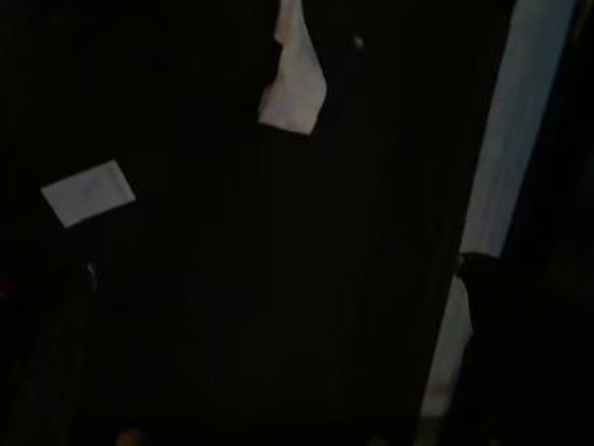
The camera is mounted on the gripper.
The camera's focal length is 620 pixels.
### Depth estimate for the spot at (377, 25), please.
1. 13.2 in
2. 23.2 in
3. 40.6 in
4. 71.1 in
2. 23.2 in

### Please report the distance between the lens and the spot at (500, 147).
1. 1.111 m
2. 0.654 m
2. 0.654 m

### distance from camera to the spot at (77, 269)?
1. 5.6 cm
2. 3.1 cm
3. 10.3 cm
3. 10.3 cm

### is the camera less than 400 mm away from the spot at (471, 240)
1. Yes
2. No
2. No

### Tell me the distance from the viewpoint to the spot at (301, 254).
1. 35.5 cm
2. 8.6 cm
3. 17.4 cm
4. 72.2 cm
4. 72.2 cm

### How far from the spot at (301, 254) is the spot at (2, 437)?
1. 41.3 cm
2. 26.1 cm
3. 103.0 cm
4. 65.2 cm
4. 65.2 cm

